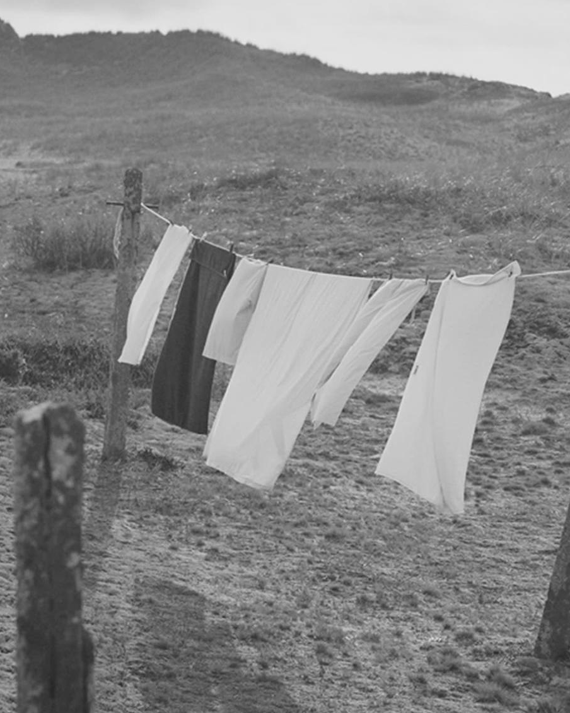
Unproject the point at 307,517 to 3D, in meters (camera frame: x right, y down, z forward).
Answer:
(0.18, 1.27, 9.95)

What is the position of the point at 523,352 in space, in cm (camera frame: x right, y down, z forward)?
(275, -5, 1438)

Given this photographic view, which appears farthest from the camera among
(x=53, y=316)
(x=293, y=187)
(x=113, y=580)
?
(x=293, y=187)

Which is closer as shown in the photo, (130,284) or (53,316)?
(130,284)

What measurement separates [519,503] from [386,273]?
636 centimetres

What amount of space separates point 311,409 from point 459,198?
509 inches

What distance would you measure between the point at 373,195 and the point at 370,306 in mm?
13933

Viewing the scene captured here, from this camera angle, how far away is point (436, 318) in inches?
277

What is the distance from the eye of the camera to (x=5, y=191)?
2669 centimetres

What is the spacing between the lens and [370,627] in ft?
26.0

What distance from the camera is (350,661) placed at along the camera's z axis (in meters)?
7.36

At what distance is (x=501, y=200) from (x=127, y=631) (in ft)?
48.1

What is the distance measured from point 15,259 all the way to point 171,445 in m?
8.44

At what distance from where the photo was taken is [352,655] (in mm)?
7444

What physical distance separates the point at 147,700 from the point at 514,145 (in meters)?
43.0

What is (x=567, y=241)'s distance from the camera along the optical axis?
17876 millimetres

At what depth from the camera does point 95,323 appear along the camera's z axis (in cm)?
1524

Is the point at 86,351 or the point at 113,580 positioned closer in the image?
the point at 113,580

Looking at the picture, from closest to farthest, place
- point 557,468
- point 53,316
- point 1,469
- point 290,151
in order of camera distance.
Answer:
point 1,469
point 557,468
point 53,316
point 290,151

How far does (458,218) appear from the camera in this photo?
64.1ft

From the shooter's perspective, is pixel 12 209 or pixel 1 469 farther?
pixel 12 209

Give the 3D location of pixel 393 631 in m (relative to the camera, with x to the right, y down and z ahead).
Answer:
(0.68, 1.71, 7.91)

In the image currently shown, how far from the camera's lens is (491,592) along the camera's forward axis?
884cm
